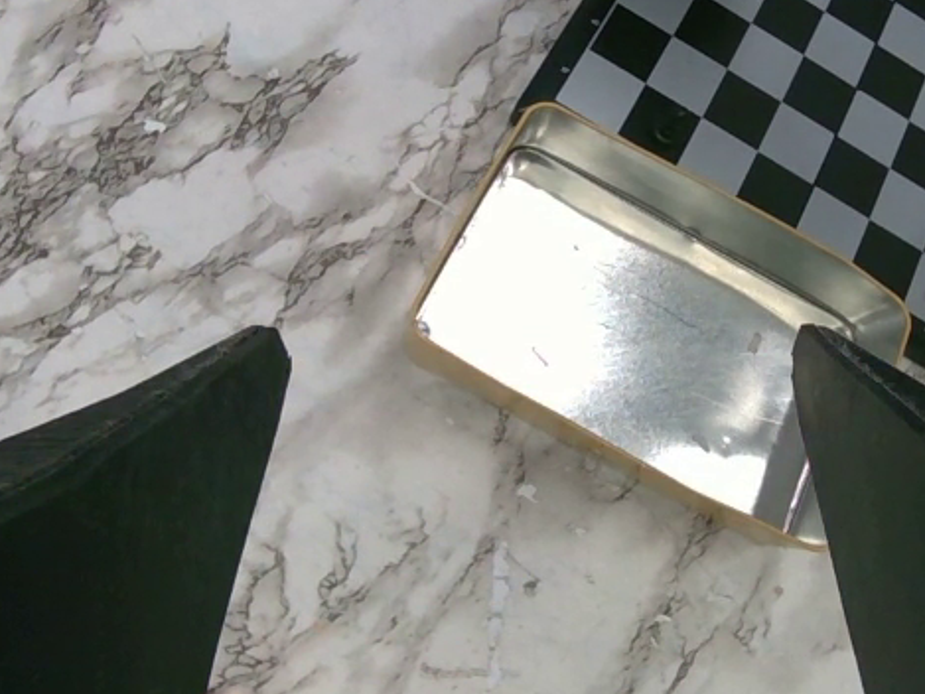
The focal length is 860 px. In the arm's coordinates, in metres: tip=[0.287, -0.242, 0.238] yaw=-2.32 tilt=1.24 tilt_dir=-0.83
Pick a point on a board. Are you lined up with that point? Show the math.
Board: at (793, 60)
Going straight down, the gripper lands at: (438, 469)
Error right in the picture ≈ 0.168 m
Error up in the picture ≈ 0.203 m
Picture right, in the arm's axes = (cos(yaw), sin(yaw)) = (cos(-2.32), sin(-2.32)) = (-0.681, -0.732)
Picture up, in the arm's axes = (-sin(yaw), cos(yaw)) = (0.732, -0.681)
Move = error right * picture right + error up * picture up = 0.168 * (-0.681, -0.732) + 0.203 * (0.732, -0.681) = (0.034, -0.261) m
New position = tip + move = (0.287, -0.242) + (0.034, -0.261) = (0.321, -0.503) m
Length of the move = sqrt(0.034^2 + (-0.261)^2) = 0.263 m
Lined up (within 0.02 m)? 0.263 >= 0.02, so no
